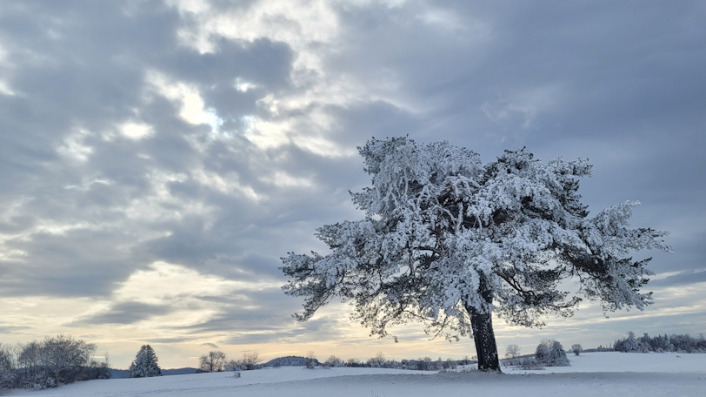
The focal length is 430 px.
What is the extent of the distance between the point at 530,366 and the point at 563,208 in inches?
1048

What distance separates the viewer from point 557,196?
19.5 m

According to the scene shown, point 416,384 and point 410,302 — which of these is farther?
point 410,302

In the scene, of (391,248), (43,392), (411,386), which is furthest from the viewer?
(43,392)

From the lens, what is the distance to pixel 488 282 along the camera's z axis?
16.6 m

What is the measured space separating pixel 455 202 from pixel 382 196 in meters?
3.59

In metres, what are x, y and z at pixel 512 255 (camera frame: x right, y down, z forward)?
(6.33, 2.25, 17.18)

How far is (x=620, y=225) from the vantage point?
18039 mm

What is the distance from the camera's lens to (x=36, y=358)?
51.8 meters

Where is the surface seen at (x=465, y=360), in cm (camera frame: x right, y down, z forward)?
(1568, 2249, 6051)

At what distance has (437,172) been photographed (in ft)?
70.0

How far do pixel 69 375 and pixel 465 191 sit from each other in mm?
54776

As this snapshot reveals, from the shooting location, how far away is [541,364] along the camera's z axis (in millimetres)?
48149

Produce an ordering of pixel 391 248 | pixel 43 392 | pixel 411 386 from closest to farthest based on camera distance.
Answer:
pixel 411 386 → pixel 391 248 → pixel 43 392

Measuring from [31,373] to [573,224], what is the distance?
196 feet

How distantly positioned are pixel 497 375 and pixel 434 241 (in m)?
6.13

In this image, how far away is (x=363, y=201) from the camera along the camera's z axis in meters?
22.8

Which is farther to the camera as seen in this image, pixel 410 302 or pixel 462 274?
pixel 410 302

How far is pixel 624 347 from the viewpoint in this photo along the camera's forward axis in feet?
253

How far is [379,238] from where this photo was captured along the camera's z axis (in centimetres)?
1950

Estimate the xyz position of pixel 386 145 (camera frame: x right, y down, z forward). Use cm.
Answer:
(172, -267, 2171)

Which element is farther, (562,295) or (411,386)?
(562,295)

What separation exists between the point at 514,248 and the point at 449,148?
250 inches
